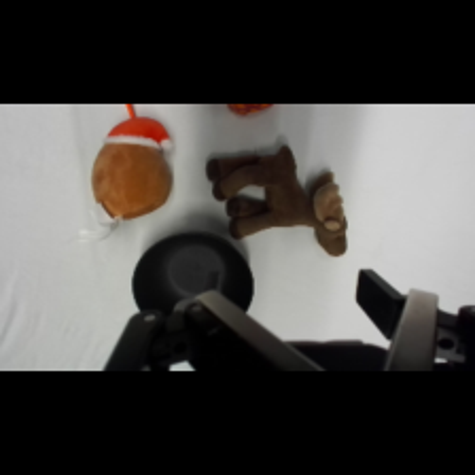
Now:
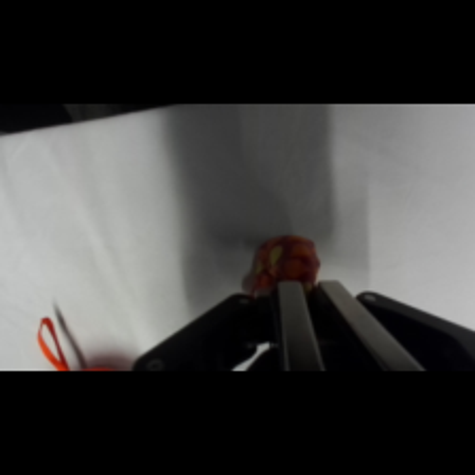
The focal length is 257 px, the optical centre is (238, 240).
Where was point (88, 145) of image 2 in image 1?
out of view
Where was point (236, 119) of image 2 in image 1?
out of view
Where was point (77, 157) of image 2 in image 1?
out of view
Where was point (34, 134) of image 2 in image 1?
out of view
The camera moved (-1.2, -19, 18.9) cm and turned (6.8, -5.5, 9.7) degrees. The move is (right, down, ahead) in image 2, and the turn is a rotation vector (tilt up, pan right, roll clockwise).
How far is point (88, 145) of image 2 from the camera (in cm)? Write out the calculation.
Same point in image 1: out of view, so can't triangulate
Depth by eye ≈ 16.0 cm
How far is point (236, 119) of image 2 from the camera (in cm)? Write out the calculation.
Same point in image 1: out of view, so can't triangulate
Depth by eye ≈ 16.1 cm
